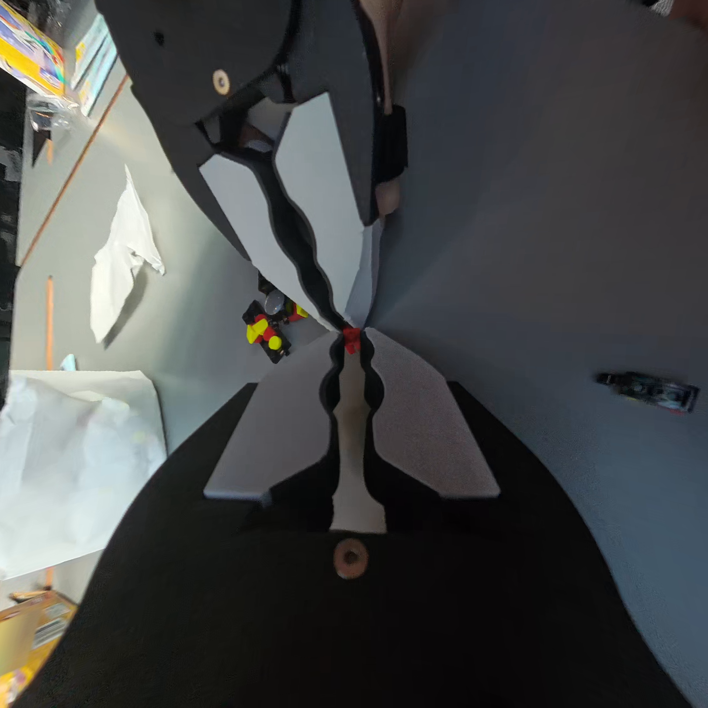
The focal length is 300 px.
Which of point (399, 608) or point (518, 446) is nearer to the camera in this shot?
point (399, 608)

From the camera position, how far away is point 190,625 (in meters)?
0.043

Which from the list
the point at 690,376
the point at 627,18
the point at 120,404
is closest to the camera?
the point at 690,376

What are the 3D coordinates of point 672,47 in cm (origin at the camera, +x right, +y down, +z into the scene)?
(11.8, -11.4, 11.0)

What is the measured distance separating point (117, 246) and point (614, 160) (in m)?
0.396

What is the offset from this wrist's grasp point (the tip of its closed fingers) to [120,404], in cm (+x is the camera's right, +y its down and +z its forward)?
(-16.8, 4.6, 7.0)

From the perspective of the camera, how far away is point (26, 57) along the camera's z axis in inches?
23.93

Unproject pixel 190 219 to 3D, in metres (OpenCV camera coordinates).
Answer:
(-0.150, -0.124, 0.273)

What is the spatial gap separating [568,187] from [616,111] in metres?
0.032

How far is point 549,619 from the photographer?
4.3 centimetres

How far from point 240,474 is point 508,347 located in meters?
0.107

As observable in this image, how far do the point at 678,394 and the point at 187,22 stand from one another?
0.183m

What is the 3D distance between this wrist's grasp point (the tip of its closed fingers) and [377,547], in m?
0.102

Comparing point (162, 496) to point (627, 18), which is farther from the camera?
point (627, 18)

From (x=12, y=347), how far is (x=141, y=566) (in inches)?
28.83

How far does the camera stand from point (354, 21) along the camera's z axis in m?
0.078

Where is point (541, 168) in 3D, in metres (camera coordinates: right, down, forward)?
(0.079, -0.079, 0.126)

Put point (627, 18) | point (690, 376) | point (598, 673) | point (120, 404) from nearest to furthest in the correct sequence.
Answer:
point (598, 673), point (690, 376), point (627, 18), point (120, 404)

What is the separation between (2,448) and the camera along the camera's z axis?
163mm

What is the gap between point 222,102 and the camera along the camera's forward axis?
99mm

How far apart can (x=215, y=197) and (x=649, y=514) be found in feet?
0.627

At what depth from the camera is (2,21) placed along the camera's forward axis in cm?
60.7

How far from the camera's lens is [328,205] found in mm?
109

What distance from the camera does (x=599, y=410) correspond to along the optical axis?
4.01 inches

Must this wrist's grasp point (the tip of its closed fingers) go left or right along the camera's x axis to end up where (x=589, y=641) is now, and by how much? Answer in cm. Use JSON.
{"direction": "right", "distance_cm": 3.3}

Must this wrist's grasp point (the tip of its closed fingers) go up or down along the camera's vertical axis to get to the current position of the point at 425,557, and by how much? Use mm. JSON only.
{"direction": "down", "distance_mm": 43}

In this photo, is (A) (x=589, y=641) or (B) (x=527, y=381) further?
(B) (x=527, y=381)
